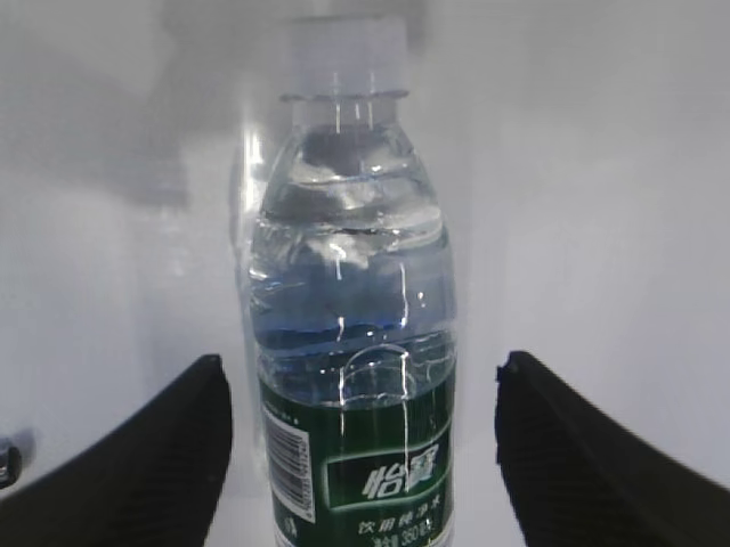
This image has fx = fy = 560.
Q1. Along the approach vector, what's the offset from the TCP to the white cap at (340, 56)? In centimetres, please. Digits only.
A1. 3.7

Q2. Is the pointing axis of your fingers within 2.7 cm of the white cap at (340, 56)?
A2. No

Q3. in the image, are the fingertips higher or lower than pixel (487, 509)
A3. Higher

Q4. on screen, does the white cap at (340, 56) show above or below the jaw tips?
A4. Above

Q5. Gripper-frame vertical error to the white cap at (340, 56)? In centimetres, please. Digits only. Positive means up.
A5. 6.1

